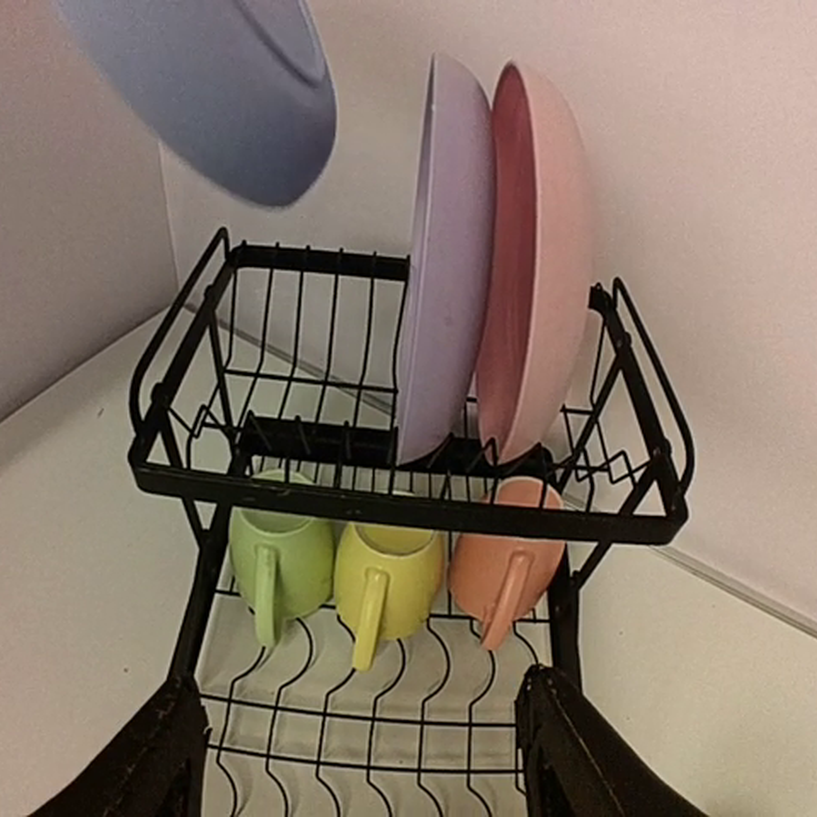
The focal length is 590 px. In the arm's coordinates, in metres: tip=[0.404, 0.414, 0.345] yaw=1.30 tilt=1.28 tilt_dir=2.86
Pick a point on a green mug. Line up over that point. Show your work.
Green mug: at (279, 554)
Where the gripper would land: below the image
Error right in the image ≈ -0.041 m
Error up in the image ≈ 0.175 m
Image right, in the arm's axes = (cos(yaw), sin(yaw)) = (cos(1.30), sin(1.30)) = (0.267, 0.964)
Image up, in the arm's axes = (-sin(yaw), cos(yaw)) = (-0.964, 0.267)
Move = error right · image right + error up · image up = -0.041 · (0.267, 0.964) + 0.175 · (-0.964, 0.267) = (-0.180, 0.007) m
Goal = tip + move = (0.404, 0.414) + (-0.180, 0.007) = (0.224, 0.421) m
Distance to move = √((-0.180)² + 0.007²) = 0.180 m
Lined up already (within 0.02 m)? 0.180 ≥ 0.02, so no
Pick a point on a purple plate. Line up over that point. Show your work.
Purple plate: at (446, 256)
Where the gripper would land: below the image
Error right in the image ≈ 0.029 m
Error up in the image ≈ 0.139 m
Image right, in the arm's axes = (cos(yaw), sin(yaw)) = (cos(1.30), sin(1.30)) = (0.267, 0.964)
Image up, in the arm's axes = (-sin(yaw), cos(yaw)) = (-0.964, 0.267)
Move = error right · image right + error up · image up = 0.029 · (0.267, 0.964) + 0.139 · (-0.964, 0.267) = (-0.126, 0.065) m
Goal = tip + move = (0.404, 0.414) + (-0.126, 0.065) = (0.278, 0.479) m
Distance to move = √((-0.126)² + 0.065²) = 0.142 m
Lined up already (within 0.02 m)? 0.142 ≥ 0.02, so no
